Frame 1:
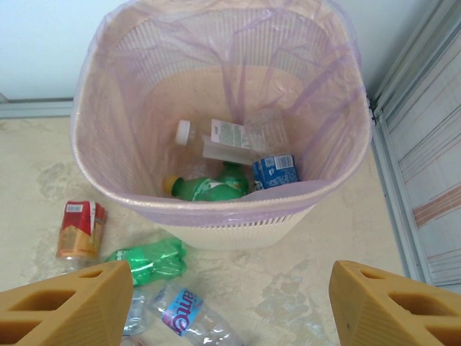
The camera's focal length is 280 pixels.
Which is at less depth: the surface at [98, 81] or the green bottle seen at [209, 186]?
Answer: The surface at [98, 81].
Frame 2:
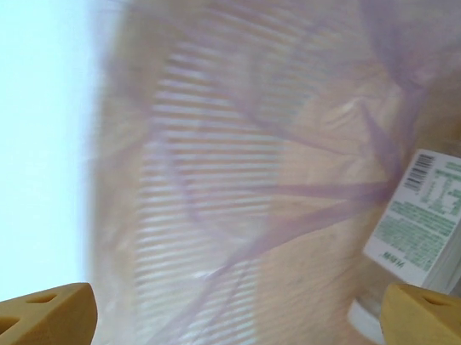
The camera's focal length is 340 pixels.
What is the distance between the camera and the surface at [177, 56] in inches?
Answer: 5.0 inches.
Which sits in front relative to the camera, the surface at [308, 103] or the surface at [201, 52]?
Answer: The surface at [201, 52].
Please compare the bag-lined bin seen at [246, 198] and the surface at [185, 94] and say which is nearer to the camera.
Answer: The surface at [185, 94].
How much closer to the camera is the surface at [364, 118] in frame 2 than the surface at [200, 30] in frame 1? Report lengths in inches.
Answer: 5.3 inches.
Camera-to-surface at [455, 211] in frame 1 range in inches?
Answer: 17.2 inches.
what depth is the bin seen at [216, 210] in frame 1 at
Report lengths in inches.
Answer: 8.0 inches.
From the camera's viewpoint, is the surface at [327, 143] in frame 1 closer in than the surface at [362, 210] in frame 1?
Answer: Yep.
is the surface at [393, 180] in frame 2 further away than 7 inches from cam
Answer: Yep.
